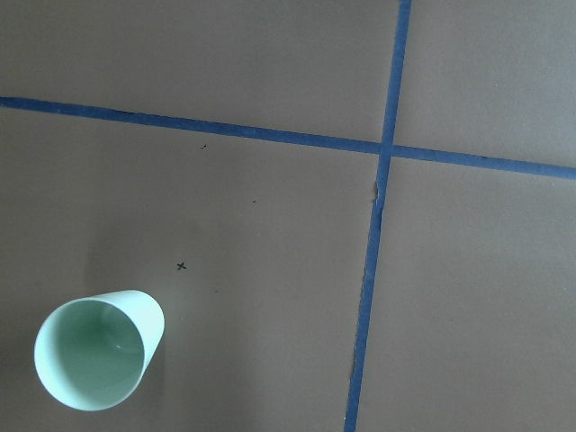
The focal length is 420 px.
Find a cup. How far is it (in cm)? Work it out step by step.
Pixel: (96, 342)
Edge pixels: (46, 319), (145, 368)
Size in pixels = √((145 − 46)² + (368 − 319)²) = 110 px
Real size ≈ 8.5 cm
Distance from the camera = focal length × real size ÷ size in pixels = 420 × 8.5 ÷ 110 = 32.5 cm
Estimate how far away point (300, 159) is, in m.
0.36
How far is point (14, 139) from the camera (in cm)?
35.9
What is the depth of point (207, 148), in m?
0.36
